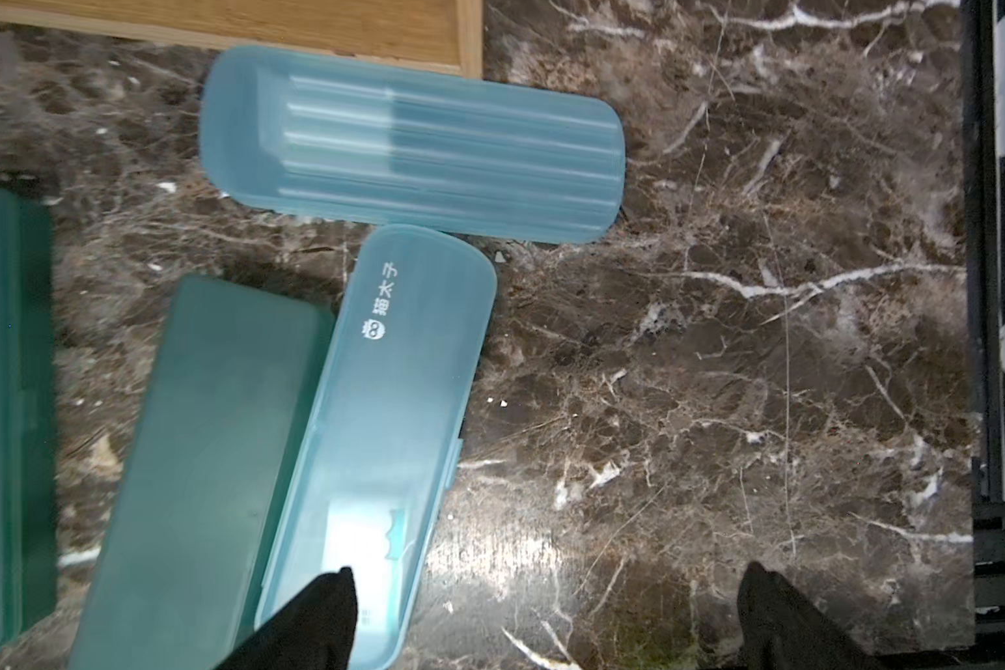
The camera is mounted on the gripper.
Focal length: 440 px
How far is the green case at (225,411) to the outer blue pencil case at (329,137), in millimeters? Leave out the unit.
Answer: 136
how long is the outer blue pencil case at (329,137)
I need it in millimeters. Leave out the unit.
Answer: 213
